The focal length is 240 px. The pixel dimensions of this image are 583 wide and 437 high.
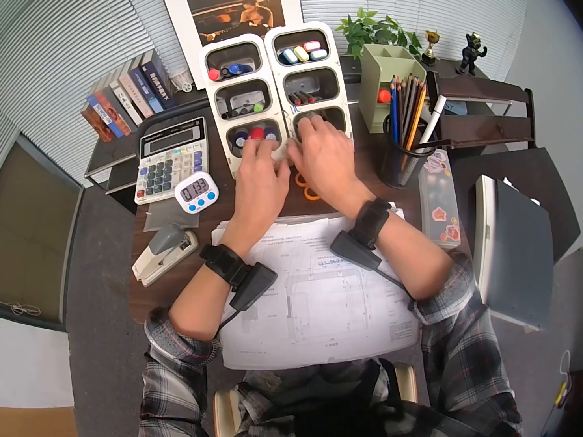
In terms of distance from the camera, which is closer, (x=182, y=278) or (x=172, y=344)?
(x=172, y=344)

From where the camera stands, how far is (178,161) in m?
0.41

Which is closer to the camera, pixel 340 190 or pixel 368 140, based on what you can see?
pixel 340 190

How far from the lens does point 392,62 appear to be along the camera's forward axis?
0.30 m

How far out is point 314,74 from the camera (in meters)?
0.39

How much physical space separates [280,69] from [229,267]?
0.933ft

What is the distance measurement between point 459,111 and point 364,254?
1.07 meters

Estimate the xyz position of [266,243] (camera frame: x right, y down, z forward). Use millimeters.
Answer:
(-36, 36, 349)

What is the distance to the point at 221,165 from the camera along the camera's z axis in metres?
0.42

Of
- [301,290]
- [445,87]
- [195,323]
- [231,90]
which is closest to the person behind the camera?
[195,323]

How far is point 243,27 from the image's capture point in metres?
0.69

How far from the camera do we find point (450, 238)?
31.0 cm

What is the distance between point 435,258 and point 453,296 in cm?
5.4

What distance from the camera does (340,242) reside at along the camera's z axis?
308 millimetres

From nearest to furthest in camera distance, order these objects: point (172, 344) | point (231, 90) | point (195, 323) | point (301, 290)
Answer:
1. point (172, 344)
2. point (195, 323)
3. point (301, 290)
4. point (231, 90)

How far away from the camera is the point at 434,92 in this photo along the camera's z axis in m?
0.46

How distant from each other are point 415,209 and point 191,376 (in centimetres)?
40.8

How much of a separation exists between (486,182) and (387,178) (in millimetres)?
318

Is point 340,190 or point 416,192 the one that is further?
point 416,192

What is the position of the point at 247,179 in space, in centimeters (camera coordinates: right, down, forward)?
(-5.7, -5.0, 30.8)

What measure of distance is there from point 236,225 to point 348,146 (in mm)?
185

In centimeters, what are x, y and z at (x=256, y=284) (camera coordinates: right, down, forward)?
(-4.3, 8.3, 29.5)

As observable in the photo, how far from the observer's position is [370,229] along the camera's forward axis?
0.963ft
